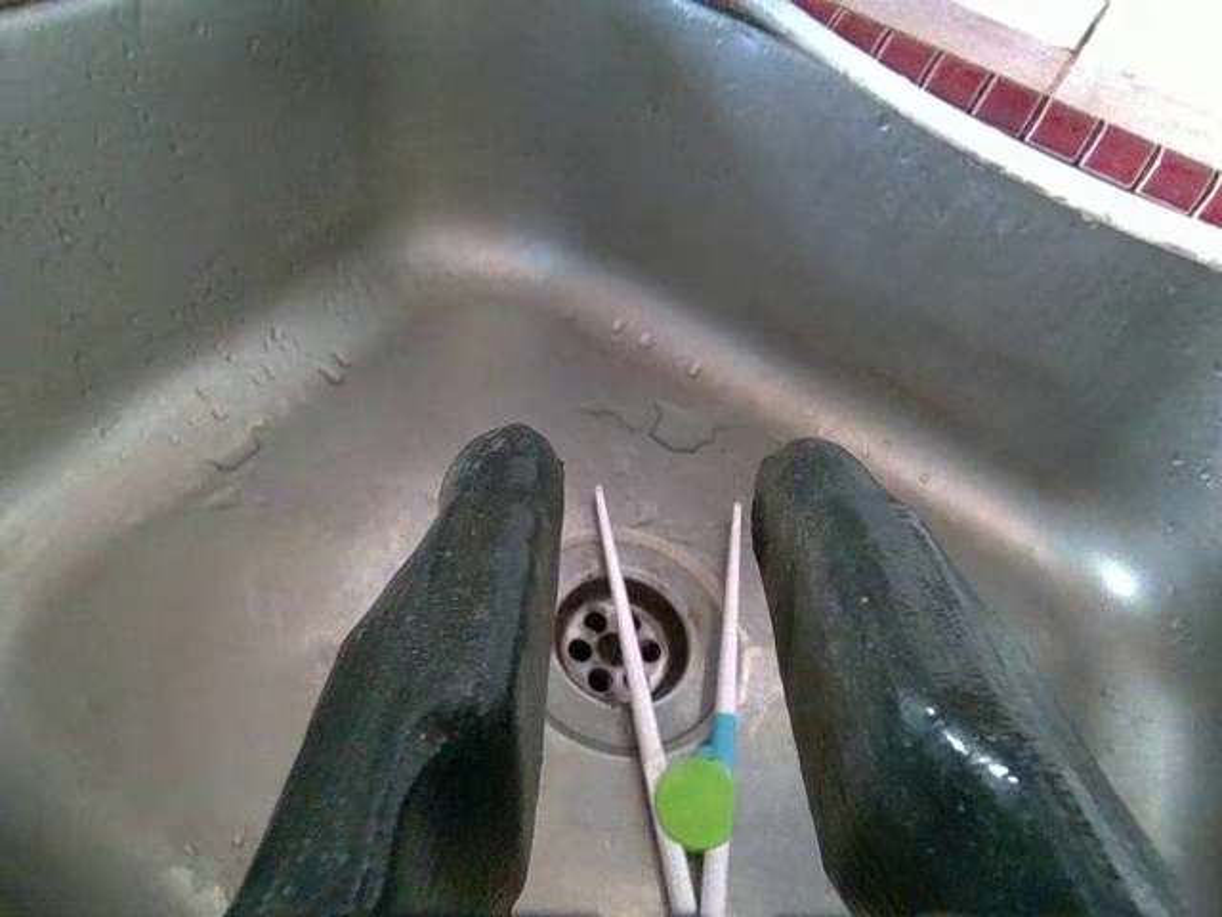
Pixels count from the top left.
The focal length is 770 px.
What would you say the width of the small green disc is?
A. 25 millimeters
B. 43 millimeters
A. 25 millimeters

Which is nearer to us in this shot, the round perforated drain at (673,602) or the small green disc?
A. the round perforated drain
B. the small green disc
B. the small green disc

